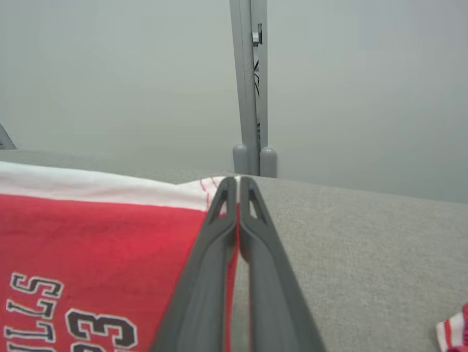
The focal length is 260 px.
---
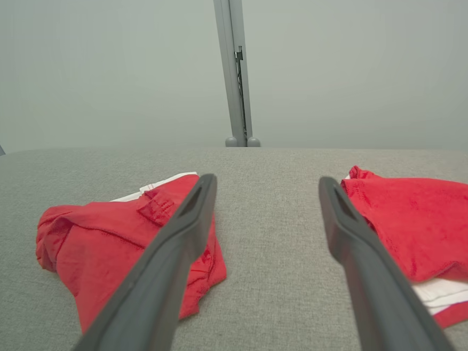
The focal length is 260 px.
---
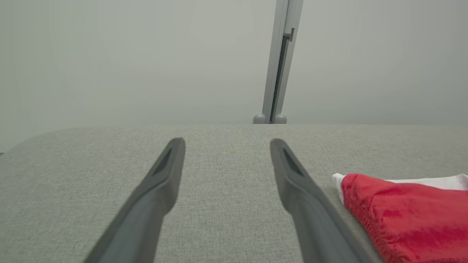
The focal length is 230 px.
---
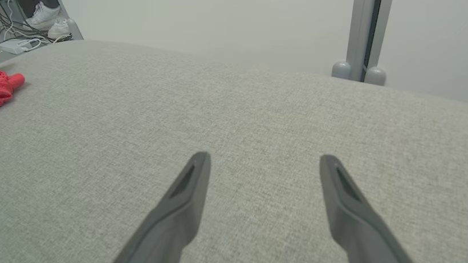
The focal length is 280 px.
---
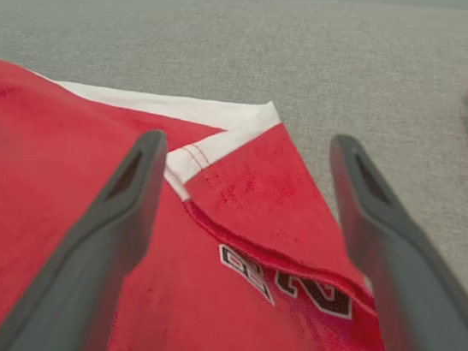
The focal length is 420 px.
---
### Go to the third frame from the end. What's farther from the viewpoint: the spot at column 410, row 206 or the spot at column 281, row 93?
The spot at column 281, row 93.

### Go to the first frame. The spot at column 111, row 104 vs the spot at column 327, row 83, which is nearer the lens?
The spot at column 327, row 83.

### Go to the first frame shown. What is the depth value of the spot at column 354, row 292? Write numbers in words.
Seven inches.

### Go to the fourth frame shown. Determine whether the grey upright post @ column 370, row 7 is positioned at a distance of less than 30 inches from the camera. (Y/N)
Y.

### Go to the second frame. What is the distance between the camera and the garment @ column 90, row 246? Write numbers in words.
Nine inches.

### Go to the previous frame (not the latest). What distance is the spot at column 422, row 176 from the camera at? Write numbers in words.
Seven inches.

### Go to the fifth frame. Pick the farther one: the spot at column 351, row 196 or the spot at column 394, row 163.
The spot at column 394, row 163.

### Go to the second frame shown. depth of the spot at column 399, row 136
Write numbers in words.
Twenty-six inches.

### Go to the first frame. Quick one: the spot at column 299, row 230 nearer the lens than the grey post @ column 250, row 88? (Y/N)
Y.

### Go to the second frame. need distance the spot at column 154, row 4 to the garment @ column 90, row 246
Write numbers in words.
Twenty-six inches.

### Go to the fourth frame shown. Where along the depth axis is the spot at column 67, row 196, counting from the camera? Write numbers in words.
Eight inches.

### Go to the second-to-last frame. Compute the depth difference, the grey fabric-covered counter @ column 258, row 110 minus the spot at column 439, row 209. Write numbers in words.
Four inches.

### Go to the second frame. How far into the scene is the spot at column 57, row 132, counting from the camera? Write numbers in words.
Thirty-nine inches.

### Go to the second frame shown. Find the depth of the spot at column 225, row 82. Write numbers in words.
Twenty-nine inches.

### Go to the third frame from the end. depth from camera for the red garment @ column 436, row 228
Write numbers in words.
Seven inches.

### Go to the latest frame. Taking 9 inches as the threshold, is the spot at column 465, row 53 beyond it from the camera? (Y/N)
Y.

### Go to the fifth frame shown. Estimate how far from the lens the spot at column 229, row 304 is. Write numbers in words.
Six inches.

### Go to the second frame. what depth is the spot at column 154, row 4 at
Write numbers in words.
Twenty-six inches.

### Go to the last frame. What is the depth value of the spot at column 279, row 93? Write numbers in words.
Ten inches.

